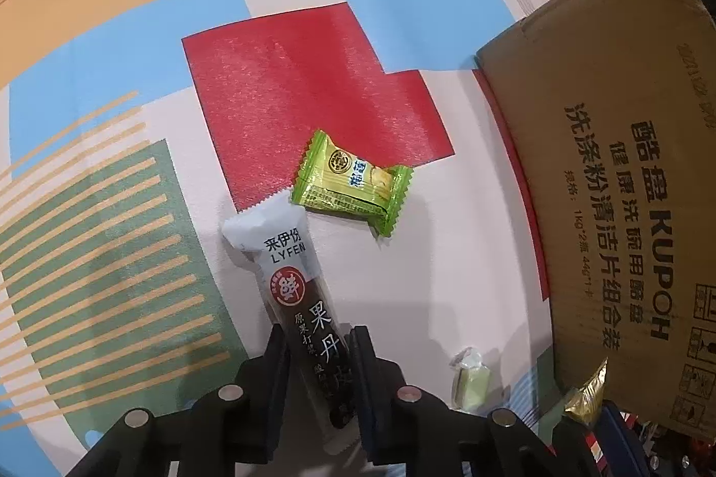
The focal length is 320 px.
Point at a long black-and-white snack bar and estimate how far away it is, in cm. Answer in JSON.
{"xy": [295, 288], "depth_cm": 11.1}
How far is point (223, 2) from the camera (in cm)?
11.3
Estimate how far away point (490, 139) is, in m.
0.148
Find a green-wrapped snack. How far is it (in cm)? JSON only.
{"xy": [352, 183], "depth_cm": 11.9}
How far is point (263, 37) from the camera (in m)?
0.119
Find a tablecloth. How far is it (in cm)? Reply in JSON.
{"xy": [66, 163], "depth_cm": 10.2}
